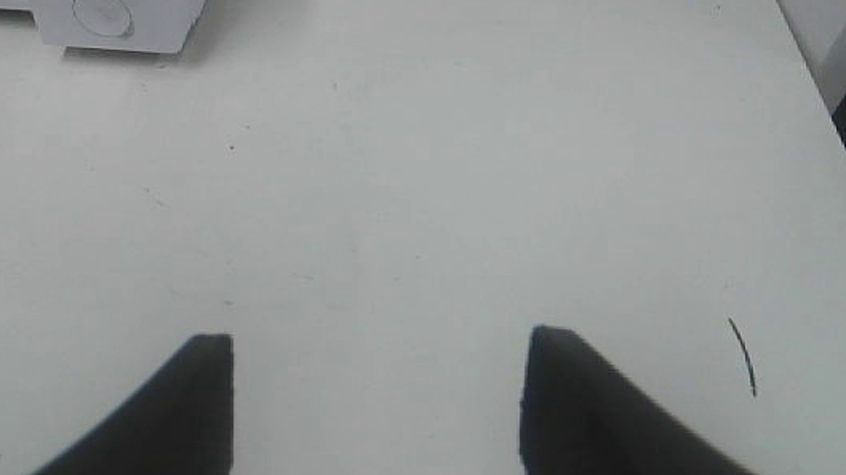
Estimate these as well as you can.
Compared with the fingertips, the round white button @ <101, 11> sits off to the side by 0.16m left.
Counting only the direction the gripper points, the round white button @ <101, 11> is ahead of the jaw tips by 0.41m.
